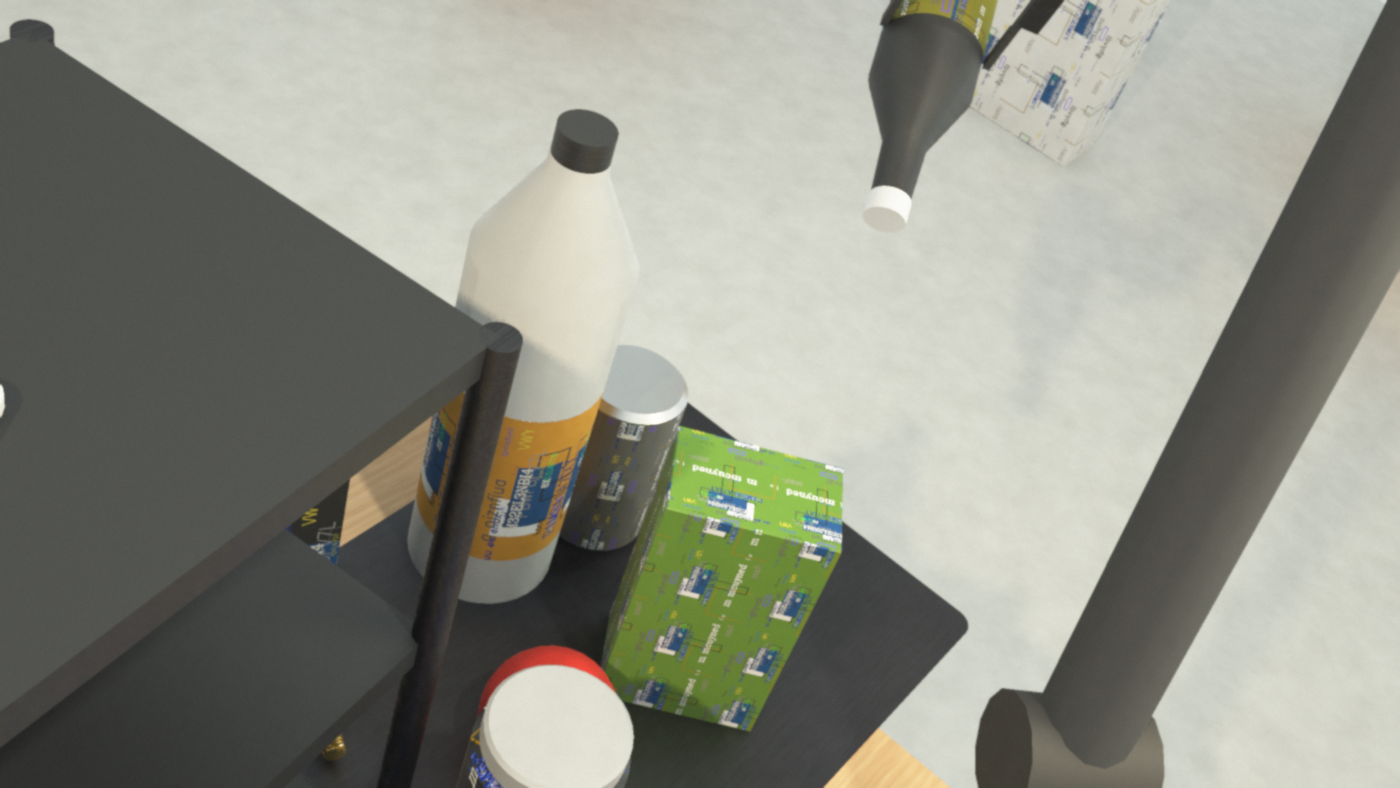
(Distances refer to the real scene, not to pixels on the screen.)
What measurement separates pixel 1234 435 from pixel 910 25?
0.519 meters

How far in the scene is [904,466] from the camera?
247.6 cm

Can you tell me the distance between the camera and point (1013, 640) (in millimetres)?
2261

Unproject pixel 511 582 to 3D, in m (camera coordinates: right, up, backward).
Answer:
(-0.110, -0.110, -0.880)

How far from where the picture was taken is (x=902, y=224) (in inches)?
40.14

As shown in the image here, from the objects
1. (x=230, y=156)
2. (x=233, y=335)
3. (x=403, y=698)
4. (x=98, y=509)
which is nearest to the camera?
(x=98, y=509)

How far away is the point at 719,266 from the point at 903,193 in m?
1.721

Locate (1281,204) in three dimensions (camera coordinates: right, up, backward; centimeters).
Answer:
(134.3, 43.8, -346.6)

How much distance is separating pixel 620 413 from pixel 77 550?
0.462 m

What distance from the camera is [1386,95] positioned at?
546 millimetres

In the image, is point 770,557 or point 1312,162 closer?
point 1312,162

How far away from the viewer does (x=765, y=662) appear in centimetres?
82.7

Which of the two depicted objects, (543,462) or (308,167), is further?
(308,167)

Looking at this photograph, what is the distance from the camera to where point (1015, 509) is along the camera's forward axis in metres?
2.473

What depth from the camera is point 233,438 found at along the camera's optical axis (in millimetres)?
456

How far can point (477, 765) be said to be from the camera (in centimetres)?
66.1

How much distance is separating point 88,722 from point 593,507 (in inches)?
15.14
